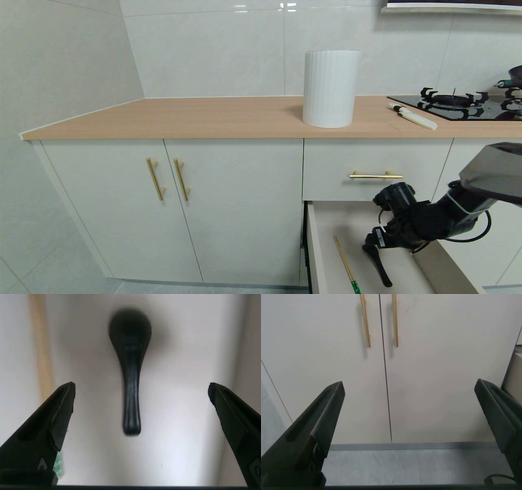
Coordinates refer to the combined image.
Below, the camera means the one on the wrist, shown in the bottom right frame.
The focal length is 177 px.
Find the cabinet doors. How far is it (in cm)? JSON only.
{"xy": [441, 359], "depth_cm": 55.4}
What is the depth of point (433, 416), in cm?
70.3
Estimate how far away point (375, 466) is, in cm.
83.4
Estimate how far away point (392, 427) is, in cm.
73.6
